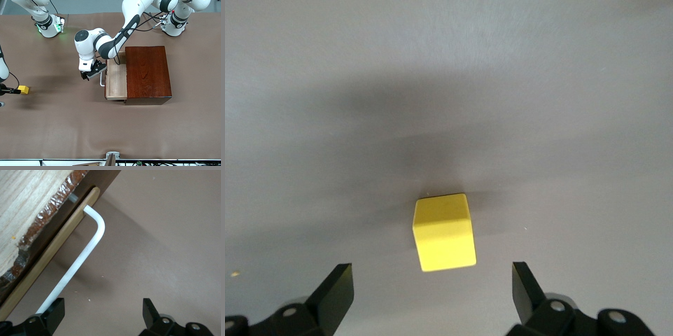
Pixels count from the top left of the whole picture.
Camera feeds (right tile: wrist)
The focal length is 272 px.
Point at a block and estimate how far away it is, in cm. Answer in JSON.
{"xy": [443, 231], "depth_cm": 23.1}
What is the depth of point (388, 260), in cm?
29.8
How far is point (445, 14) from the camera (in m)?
0.217
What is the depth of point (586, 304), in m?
0.334
